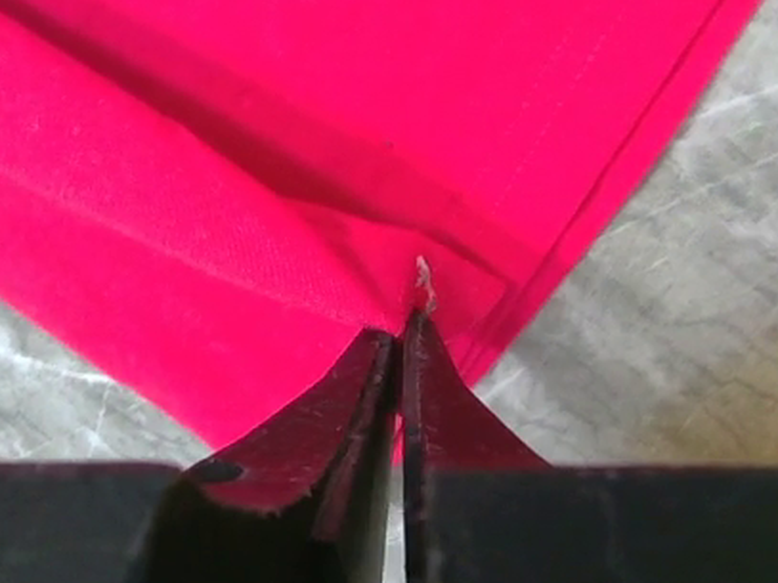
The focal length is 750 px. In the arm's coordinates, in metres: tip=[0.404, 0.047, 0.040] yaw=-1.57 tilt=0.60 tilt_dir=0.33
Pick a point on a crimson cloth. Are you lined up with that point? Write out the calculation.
Crimson cloth: at (190, 58)
Going straight down, the gripper lands at: (414, 311)
Gap right in the image: about -0.054 m
Gap up in the image: about 0.051 m
Image right, in the arm's axes = (cos(yaw), sin(yaw)) = (cos(-1.57), sin(-1.57)) = (0.001, -1.000)
Image up, in the arm's axes = (-sin(yaw), cos(yaw)) = (1.000, 0.001)
Move = gap right * image right + gap up * image up = -0.054 * (0.001, -1.000) + 0.051 * (1.000, 0.001) = (0.051, 0.054) m
New position = tip + move = (0.404, 0.047) + (0.051, 0.054) = (0.455, 0.101) m
Distance to move = sqrt(0.051^2 + 0.054^2) = 0.074 m
Lined up (within 0.02 m)? 0.074 >= 0.02, so no
